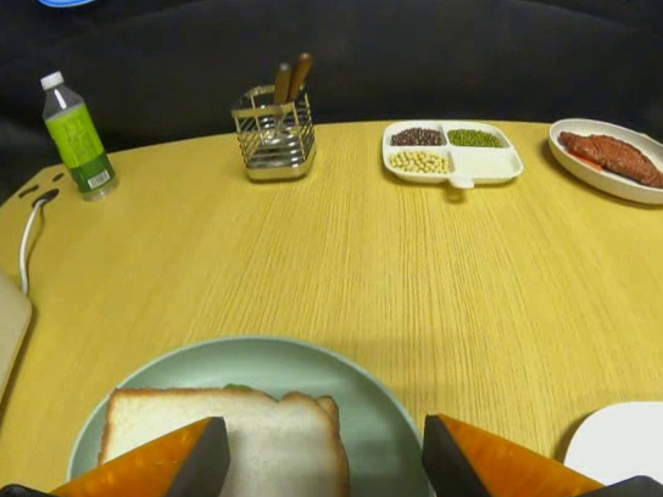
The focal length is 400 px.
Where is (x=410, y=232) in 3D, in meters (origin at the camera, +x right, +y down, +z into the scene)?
(0.071, -0.017, 0.356)

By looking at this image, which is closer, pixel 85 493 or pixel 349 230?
pixel 85 493

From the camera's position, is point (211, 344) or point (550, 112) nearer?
point (211, 344)

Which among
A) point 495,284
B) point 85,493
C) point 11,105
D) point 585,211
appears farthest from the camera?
point 11,105

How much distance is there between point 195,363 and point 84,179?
420 millimetres

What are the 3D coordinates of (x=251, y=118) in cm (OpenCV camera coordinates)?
(-9.1, -17.2, 43.1)

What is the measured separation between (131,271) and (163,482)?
0.31m

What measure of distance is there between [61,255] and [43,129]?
1.505ft

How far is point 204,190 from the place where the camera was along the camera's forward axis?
0.47 m

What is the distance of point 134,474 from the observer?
9.1cm

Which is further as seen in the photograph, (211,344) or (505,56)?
(505,56)

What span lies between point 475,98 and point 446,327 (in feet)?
1.59

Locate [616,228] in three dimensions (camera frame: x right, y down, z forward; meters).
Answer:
(0.279, -0.027, 0.321)

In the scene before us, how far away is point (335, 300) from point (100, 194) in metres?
0.41

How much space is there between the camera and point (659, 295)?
24.6cm

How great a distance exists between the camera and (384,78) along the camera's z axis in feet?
1.85

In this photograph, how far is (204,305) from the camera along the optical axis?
1.006 ft

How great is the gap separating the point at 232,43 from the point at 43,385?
57.0 centimetres

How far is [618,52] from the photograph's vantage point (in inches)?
18.67

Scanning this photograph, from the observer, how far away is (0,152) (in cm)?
64.6

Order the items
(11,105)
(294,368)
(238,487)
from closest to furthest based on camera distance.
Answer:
1. (238,487)
2. (294,368)
3. (11,105)

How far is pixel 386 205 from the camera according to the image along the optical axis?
39.4cm

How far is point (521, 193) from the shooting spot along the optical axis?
38.4 cm
